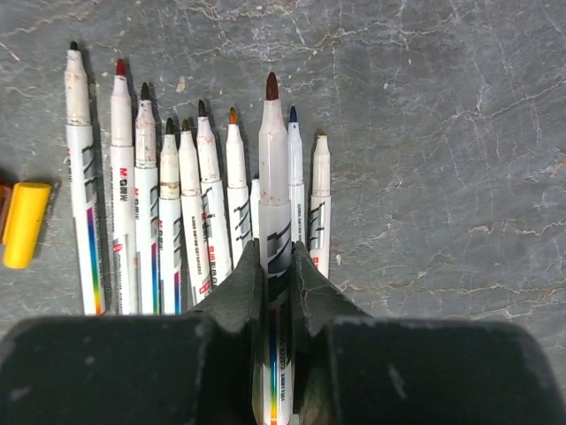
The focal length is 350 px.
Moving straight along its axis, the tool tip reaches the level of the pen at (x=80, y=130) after 3.7 cm.
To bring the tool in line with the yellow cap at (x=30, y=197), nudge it left.
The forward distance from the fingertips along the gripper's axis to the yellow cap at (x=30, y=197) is 1.8 cm.
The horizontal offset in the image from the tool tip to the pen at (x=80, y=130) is 8.4 cm left.
